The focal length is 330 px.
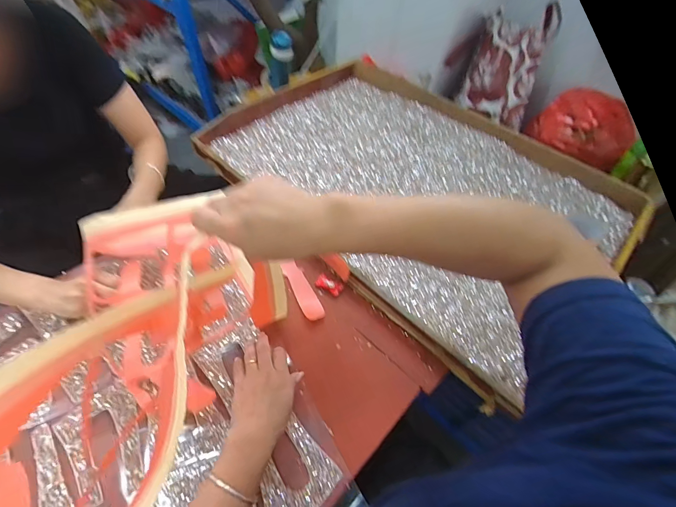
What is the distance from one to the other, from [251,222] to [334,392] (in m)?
0.361

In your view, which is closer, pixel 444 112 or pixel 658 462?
pixel 658 462

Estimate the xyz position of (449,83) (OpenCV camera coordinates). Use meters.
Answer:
(0.402, -0.616, 1.200)

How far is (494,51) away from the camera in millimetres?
1008

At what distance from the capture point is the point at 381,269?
0.626 m

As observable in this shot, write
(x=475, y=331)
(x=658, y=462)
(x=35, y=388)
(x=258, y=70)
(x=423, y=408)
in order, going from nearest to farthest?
(x=658, y=462) < (x=35, y=388) < (x=475, y=331) < (x=423, y=408) < (x=258, y=70)

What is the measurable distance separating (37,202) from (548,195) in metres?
1.226

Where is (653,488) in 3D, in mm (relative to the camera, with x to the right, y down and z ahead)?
(170, 126, 178)

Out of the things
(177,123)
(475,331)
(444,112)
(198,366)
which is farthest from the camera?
(177,123)

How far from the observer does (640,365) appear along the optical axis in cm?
21.4

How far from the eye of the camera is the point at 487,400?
51.7cm

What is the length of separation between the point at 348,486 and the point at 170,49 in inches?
90.41

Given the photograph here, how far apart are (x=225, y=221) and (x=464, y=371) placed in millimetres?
443

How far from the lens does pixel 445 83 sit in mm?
1214

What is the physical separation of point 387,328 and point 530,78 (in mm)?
963

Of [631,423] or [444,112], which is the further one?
[444,112]

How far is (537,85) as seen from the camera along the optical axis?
1270 millimetres

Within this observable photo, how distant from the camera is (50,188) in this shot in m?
0.776

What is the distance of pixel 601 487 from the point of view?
196 millimetres

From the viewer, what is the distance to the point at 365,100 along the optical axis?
1.032 m

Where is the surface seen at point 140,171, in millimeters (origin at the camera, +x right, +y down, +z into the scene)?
(-424, -176, 712)

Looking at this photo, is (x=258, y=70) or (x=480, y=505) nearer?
(x=480, y=505)

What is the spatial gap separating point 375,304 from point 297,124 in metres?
0.585
